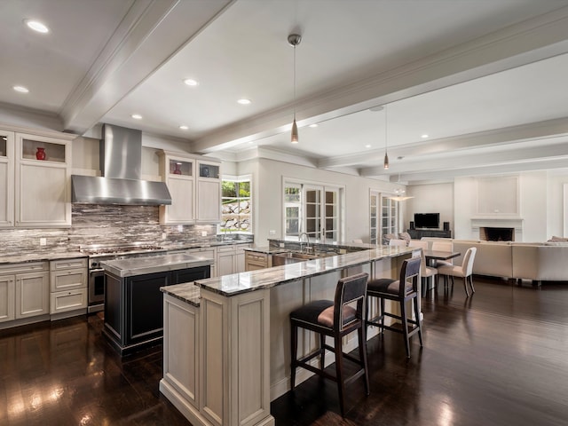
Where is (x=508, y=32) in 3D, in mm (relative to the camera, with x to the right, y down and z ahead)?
(1763, -1415, 2311)

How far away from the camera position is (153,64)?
8.17ft

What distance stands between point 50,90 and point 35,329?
9.92 feet

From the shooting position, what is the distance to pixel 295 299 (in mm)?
2590

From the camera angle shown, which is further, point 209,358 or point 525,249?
point 525,249

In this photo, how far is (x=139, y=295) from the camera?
10.5 ft

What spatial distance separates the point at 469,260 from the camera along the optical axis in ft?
17.7

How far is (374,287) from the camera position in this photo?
10.7 feet

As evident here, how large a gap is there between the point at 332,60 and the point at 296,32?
0.57m

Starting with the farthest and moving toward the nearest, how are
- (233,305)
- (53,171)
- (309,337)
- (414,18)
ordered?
(53,171) > (309,337) > (414,18) > (233,305)

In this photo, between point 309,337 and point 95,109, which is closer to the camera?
point 309,337

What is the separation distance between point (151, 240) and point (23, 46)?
11.5 ft

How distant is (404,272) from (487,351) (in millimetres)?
1323

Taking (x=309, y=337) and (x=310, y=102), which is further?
(x=310, y=102)

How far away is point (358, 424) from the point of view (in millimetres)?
2072

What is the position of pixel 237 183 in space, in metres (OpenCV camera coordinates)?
(-1.10, -0.70, 6.97)

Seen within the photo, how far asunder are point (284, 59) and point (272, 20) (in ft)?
1.82

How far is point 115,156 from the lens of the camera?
4.84 meters

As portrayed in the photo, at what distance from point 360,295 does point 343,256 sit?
0.90m

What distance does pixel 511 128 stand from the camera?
16.3 feet

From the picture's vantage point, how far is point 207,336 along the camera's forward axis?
6.52 ft

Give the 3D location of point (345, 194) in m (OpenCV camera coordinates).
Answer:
(1.82, -0.54, 8.72)

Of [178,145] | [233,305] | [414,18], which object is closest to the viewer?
[233,305]
